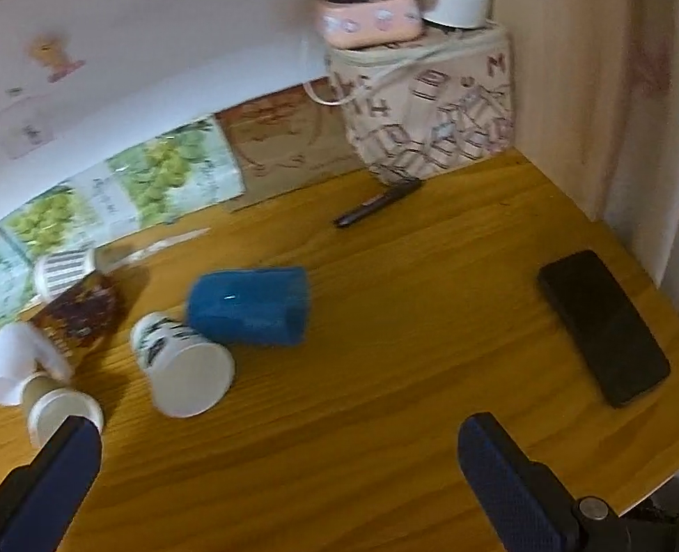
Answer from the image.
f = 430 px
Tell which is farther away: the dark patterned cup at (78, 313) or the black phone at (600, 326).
The dark patterned cup is the more distant one.
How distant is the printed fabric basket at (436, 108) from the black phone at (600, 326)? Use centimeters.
It's about 27.6 centimeters.
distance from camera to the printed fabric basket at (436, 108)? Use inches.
17.1 inches from the camera.
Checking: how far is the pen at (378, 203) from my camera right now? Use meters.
0.473 meters, roughly.
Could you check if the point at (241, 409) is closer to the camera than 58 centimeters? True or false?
True.
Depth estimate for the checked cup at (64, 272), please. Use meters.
Close to 0.439 meters.
